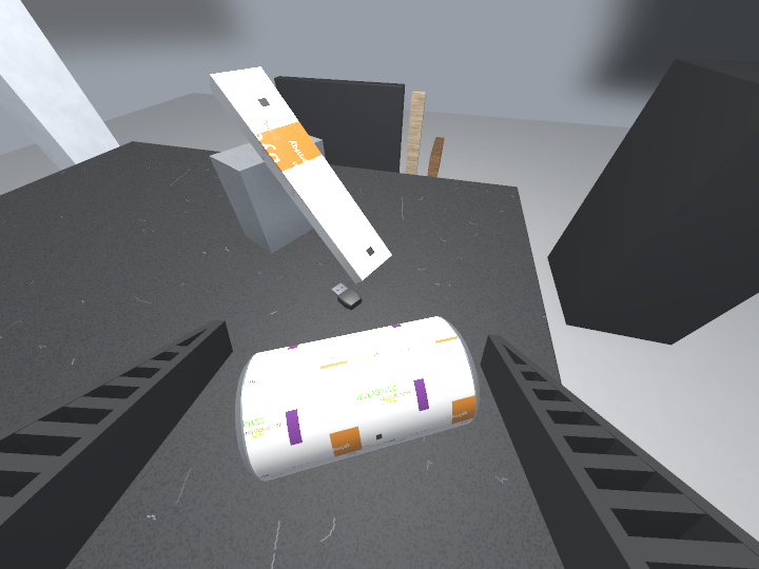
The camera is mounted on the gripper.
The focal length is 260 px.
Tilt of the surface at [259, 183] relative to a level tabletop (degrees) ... 90
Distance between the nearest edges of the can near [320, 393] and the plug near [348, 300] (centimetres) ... 5.4
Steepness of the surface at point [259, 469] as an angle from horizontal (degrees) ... 69
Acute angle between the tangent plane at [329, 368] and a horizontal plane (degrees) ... 2
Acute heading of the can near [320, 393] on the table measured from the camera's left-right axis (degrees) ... 14
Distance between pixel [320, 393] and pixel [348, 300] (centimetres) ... 11.6
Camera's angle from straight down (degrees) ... 42
